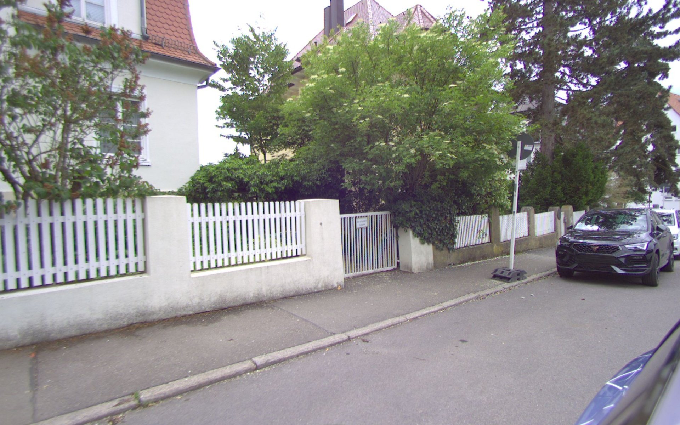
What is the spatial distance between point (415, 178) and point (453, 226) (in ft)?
5.46

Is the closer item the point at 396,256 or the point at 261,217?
the point at 261,217

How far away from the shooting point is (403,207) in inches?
318

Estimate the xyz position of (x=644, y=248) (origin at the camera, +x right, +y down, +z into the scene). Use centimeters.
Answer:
(629, 78, 715)

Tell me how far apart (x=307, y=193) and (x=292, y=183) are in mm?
550

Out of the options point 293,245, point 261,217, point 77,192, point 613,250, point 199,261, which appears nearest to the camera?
point 77,192

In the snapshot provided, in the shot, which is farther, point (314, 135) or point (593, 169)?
point (593, 169)

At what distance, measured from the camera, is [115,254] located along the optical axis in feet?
14.5

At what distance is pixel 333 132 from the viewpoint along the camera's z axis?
8486mm

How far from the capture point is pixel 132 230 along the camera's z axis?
4555mm

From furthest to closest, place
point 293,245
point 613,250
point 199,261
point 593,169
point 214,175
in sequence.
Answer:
1. point 593,169
2. point 214,175
3. point 613,250
4. point 293,245
5. point 199,261

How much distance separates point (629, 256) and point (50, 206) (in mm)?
9734

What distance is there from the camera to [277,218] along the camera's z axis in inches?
232

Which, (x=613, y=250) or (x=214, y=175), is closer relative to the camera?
(x=613, y=250)

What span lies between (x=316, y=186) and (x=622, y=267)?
23.1ft

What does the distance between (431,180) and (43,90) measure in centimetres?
812

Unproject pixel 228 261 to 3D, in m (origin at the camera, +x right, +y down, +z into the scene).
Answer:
(-1.64, 0.78, 5.42)

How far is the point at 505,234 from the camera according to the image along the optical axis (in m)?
11.4

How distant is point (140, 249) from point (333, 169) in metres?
6.22

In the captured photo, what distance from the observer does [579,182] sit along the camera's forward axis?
16.2m

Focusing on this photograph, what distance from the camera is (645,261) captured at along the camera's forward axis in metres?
7.12

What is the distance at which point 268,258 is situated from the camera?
253 inches

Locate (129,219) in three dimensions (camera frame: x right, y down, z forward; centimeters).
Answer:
(-261, 13, 445)
